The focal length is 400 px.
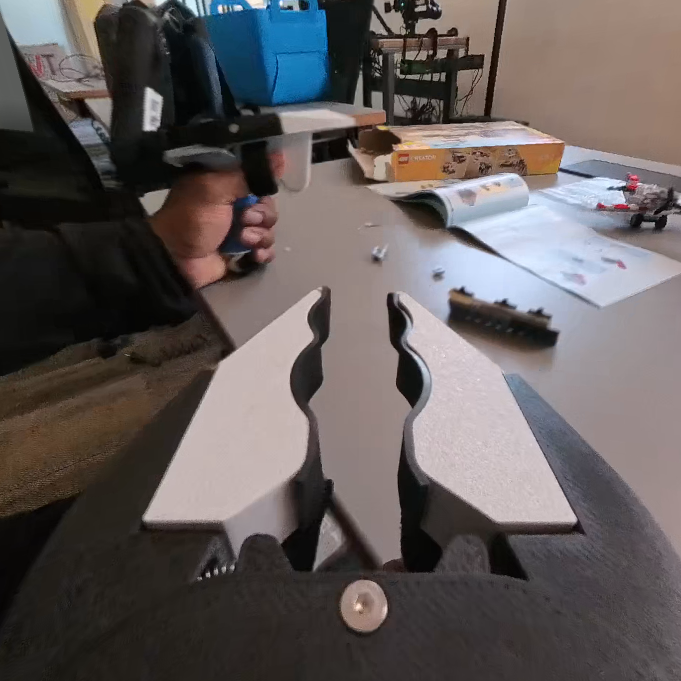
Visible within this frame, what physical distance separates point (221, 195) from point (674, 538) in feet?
1.127

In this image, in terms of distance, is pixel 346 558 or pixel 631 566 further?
pixel 346 558

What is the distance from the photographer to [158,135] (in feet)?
1.000

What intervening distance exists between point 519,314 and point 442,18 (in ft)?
12.922

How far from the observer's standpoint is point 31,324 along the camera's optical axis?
0.301 m

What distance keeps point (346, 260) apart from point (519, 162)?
0.382 metres

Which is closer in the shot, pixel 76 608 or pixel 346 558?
pixel 76 608

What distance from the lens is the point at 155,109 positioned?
0.323m

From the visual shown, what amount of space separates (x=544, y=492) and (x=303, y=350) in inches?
2.41

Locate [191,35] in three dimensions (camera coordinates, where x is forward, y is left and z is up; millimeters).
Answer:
(874, 319, 665)

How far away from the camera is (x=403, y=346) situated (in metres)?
0.104

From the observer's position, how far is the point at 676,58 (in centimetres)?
202.7

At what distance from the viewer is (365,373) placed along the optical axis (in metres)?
0.261

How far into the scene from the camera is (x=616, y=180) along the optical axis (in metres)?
0.566

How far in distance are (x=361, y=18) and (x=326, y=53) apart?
6.39 inches

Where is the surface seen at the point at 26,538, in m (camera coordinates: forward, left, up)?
(0.357, 0.259, -0.164)

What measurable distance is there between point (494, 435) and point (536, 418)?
1.1 centimetres

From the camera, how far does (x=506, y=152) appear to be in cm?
57.5

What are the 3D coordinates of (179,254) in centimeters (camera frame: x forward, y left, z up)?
(33.1, 12.8, 7.1)

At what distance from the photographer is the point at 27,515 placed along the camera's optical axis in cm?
38.5
